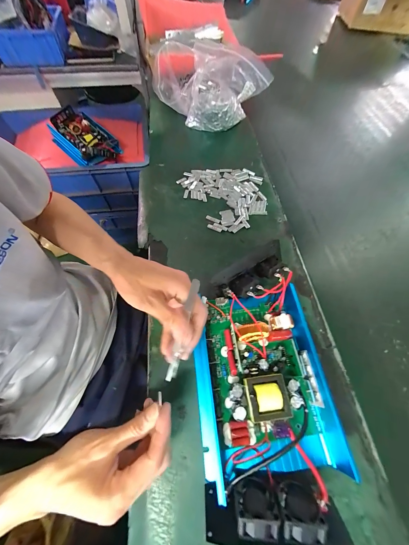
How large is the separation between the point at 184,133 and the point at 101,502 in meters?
0.695

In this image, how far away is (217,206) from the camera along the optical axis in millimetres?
431

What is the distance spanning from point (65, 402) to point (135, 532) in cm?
22.3

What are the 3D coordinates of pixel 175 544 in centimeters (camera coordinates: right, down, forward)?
(-3.1, 29.1, 21.5)

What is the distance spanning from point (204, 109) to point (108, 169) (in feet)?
1.243

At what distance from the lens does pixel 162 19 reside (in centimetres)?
65.1

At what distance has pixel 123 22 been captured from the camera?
608mm

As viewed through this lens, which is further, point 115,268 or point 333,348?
point 333,348

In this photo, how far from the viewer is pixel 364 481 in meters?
0.236

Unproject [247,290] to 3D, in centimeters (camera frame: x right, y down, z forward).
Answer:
(6.6, 2.8, 31.0)

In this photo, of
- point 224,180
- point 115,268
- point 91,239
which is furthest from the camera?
point 224,180

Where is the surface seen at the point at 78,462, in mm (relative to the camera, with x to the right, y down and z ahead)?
(-116, 175, 185)

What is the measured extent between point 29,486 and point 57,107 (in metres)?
1.097

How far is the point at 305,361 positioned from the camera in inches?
10.43

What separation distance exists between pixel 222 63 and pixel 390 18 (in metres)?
0.927

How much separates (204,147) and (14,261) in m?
0.508

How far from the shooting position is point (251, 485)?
8.53 inches

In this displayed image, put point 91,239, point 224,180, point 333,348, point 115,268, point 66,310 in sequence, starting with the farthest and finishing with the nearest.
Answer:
point 224,180
point 66,310
point 333,348
point 91,239
point 115,268

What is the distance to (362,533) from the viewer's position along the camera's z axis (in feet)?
0.710

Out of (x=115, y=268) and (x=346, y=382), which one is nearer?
(x=115, y=268)

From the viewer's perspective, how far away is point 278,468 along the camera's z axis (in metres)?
0.235

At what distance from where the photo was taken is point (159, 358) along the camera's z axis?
0.303m

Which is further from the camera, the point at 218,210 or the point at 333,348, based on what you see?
the point at 218,210
